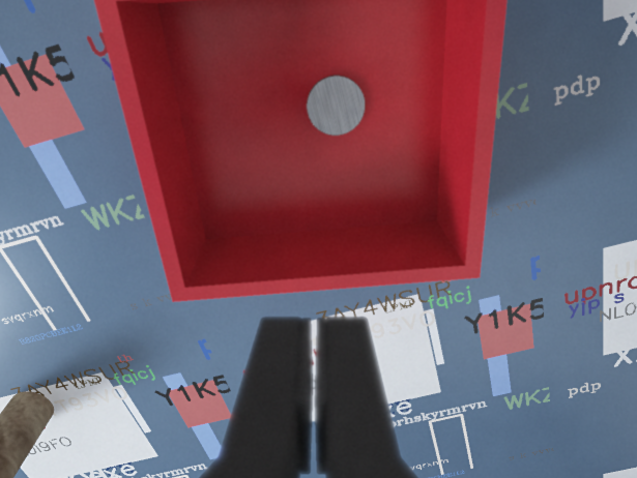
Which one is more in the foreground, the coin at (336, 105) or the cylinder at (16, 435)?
Going with the coin.
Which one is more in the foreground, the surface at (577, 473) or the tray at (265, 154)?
Going with the tray at (265, 154).
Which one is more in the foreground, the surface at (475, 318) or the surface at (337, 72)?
Going with the surface at (337, 72).
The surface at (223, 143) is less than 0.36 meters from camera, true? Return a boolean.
true
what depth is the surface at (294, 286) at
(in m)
The camera is 0.167 meters from the surface at (294, 286).
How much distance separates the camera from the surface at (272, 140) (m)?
0.182 meters, roughly.
